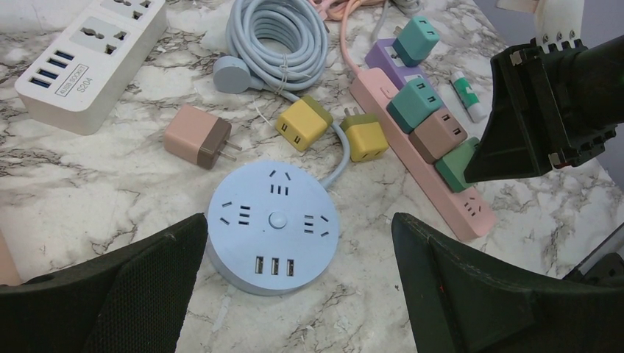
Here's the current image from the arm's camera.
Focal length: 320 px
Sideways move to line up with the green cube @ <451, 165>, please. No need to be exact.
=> Right: 15 centimetres.
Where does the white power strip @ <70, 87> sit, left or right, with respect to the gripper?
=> Left.
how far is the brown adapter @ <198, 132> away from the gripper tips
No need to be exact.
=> Approximately 16 centimetres.
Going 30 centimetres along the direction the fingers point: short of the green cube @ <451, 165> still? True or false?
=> False.
